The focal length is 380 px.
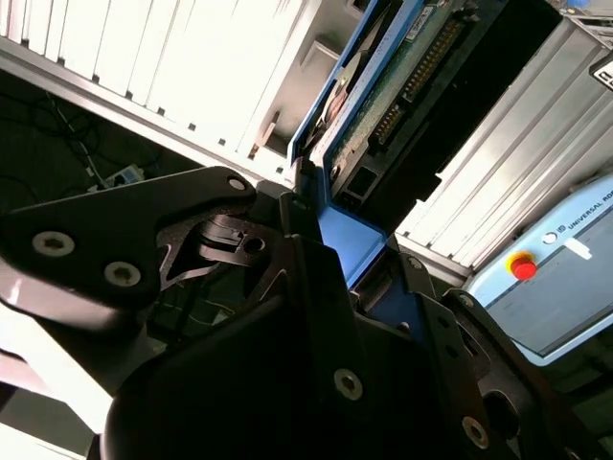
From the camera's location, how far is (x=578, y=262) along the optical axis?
511 mm

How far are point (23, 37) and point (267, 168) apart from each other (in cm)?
30.4

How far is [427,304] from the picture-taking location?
104 mm

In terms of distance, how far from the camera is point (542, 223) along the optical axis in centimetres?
48.3

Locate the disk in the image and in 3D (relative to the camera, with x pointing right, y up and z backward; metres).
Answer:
(402, 68), at (0.032, 0.052, -0.123)

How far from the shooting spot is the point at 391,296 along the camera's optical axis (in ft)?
0.389

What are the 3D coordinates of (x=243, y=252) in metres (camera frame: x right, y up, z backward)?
(-0.018, -0.007, -0.111)

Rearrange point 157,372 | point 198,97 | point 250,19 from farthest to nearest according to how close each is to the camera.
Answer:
point 198,97 > point 250,19 > point 157,372

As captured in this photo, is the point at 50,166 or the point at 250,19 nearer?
the point at 250,19

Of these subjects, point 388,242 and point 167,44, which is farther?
point 167,44

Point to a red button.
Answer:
(523,267)

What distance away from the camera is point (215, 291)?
1.648 meters

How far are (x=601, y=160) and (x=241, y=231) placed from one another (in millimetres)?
540

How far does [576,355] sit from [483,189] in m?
1.887

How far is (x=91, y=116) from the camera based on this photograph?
1.287 metres

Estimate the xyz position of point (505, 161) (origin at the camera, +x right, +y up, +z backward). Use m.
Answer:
(0.253, 0.084, -0.476)

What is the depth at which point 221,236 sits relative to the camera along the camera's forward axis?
10.7 centimetres

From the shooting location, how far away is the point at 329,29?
1.309 feet

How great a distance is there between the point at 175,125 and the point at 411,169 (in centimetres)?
40.6
